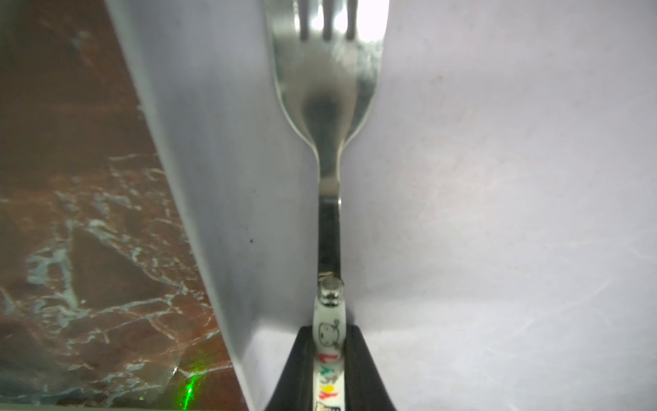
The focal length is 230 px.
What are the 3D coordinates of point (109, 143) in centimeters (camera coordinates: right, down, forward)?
(-6.3, -1.6, 6.6)

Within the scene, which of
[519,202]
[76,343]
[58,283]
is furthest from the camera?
[76,343]

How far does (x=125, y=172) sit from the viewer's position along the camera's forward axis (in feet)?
0.231

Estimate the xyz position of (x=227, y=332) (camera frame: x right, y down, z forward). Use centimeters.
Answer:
(-3.7, 4.5, 8.5)

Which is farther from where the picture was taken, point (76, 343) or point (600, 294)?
point (76, 343)

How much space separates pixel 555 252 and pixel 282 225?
89 mm

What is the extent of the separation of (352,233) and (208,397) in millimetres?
146

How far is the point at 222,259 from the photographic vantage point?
0.075 meters

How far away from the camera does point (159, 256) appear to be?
87 millimetres

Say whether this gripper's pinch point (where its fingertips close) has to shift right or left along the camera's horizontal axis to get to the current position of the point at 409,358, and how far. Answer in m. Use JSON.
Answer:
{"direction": "right", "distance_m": 0.038}

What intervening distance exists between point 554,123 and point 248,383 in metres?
0.140

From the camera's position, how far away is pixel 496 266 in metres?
0.078

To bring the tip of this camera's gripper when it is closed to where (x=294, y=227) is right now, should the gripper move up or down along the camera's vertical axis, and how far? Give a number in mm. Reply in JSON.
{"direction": "up", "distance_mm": 43}

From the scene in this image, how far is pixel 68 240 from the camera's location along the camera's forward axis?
84 millimetres

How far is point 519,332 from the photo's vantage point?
0.308 ft

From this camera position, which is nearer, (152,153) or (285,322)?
(152,153)

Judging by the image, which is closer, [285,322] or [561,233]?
[561,233]

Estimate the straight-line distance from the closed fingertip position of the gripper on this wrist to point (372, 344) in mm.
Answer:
21

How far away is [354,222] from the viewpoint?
0.236 ft

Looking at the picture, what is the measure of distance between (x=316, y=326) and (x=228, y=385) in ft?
0.312

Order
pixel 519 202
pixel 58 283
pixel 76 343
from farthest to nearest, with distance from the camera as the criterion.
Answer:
1. pixel 76 343
2. pixel 58 283
3. pixel 519 202

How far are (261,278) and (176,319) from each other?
0.177ft

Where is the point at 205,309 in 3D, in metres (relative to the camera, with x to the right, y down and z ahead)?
(-0.053, 0.043, 0.101)

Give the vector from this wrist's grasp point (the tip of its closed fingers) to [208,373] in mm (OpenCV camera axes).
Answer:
(-66, 37, 32)

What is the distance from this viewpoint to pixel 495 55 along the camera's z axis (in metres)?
0.050

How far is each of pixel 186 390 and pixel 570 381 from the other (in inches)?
8.04

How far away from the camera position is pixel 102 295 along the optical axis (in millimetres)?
98
